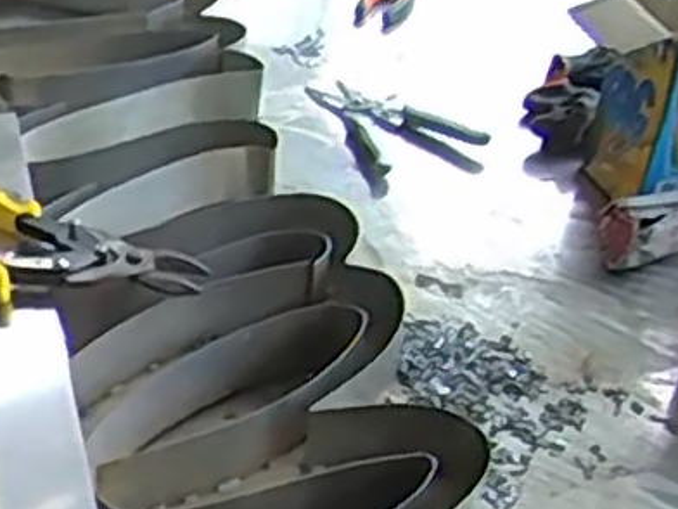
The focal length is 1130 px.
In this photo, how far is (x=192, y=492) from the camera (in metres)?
0.675

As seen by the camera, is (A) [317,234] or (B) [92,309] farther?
(A) [317,234]

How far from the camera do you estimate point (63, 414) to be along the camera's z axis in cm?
65.5

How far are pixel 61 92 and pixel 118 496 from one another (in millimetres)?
484

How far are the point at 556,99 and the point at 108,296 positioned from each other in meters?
0.585

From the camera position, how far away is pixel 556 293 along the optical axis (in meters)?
0.924

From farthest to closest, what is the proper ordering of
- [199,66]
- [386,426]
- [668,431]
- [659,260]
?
[199,66]
[659,260]
[668,431]
[386,426]

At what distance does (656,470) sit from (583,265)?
27.3 cm

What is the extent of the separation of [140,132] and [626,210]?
0.426 m

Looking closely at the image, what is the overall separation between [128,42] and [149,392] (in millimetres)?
502

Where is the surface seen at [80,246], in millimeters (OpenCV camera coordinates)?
(-180, -5, 779)

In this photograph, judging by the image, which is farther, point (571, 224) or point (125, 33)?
point (125, 33)

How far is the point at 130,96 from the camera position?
1.038m

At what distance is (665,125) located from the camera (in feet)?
3.205

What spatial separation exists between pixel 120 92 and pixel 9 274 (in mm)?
345

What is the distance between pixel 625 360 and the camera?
0.848 meters

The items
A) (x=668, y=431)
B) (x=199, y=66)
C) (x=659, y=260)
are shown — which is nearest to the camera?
(x=668, y=431)

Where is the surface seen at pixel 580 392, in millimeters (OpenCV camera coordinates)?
(174, 99, 816)

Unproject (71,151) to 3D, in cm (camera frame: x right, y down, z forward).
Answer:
(-23.0, -8.8, 96.9)

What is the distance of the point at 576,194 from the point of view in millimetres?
1093

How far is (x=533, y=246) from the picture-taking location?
96.7 cm

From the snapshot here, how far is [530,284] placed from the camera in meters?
0.926

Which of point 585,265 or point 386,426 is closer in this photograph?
point 386,426
